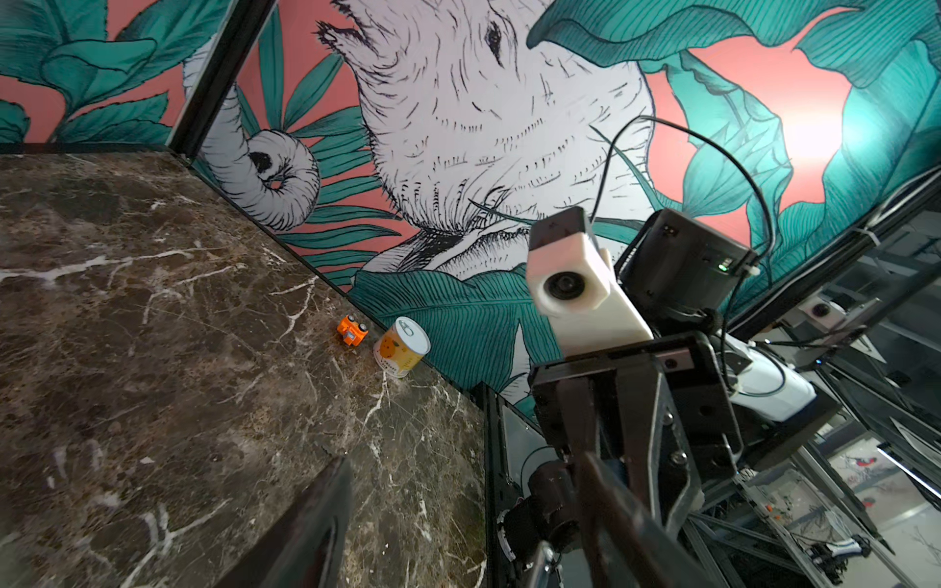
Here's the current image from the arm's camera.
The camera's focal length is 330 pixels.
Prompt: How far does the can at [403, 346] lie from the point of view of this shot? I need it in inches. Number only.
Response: 20.9

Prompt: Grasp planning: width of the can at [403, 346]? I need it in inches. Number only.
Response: 3.6

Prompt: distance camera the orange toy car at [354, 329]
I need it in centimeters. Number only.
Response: 52.5

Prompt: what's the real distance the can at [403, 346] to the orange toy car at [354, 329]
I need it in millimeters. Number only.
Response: 81

